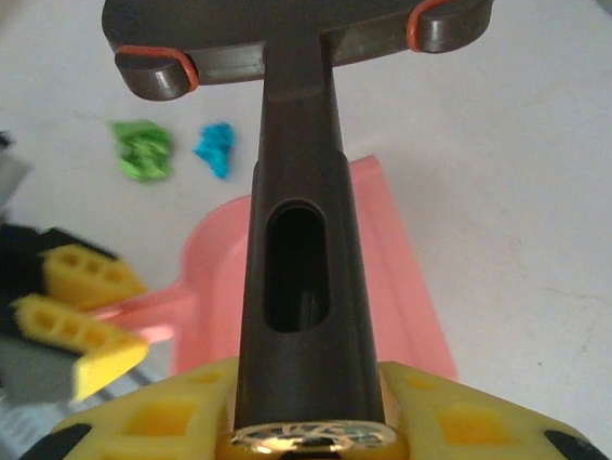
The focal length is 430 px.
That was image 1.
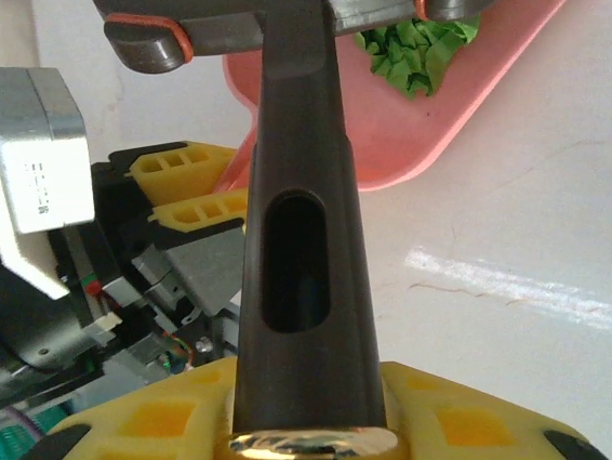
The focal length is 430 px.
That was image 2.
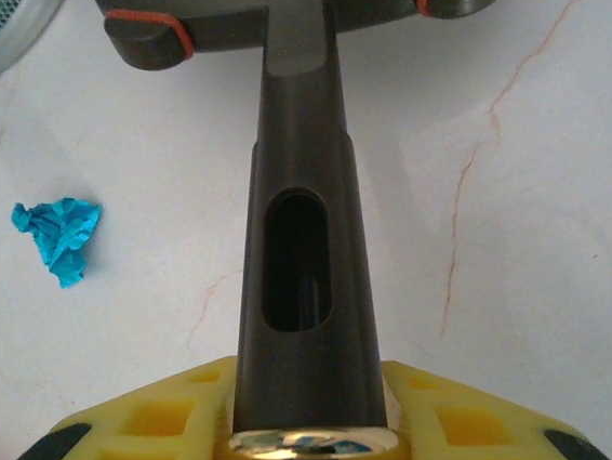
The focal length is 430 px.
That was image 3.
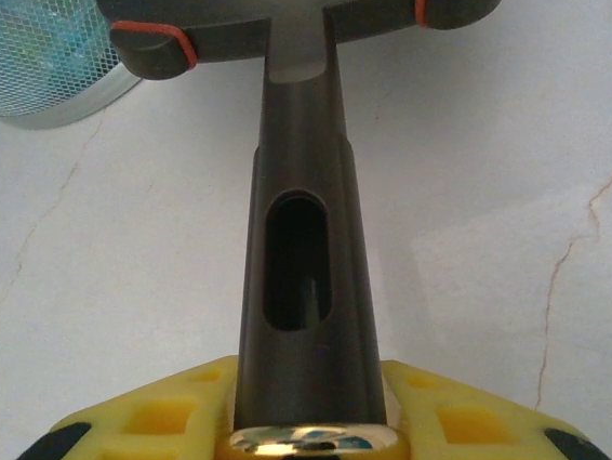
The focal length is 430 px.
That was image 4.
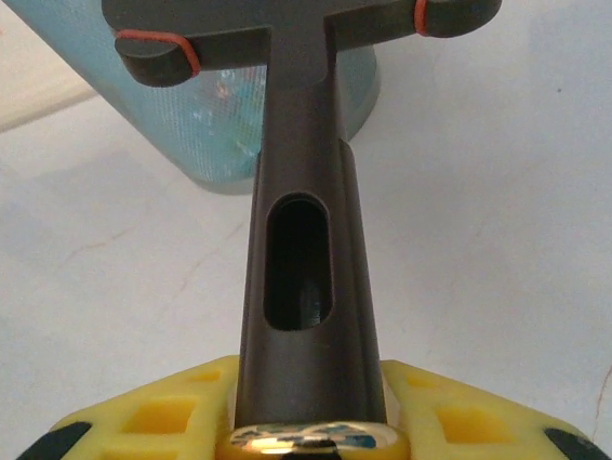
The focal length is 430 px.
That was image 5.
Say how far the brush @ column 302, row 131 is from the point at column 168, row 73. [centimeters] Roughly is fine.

6

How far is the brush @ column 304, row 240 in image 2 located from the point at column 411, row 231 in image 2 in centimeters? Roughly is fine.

14

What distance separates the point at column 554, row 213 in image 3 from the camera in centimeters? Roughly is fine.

15

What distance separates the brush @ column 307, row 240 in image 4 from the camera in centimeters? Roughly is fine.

8

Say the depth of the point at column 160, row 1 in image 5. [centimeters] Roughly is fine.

14

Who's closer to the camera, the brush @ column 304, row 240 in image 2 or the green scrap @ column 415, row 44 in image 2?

brush

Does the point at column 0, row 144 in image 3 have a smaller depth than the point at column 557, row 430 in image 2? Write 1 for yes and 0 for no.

0

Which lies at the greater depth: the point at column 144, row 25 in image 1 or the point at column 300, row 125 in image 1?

point at column 144, row 25 in image 1

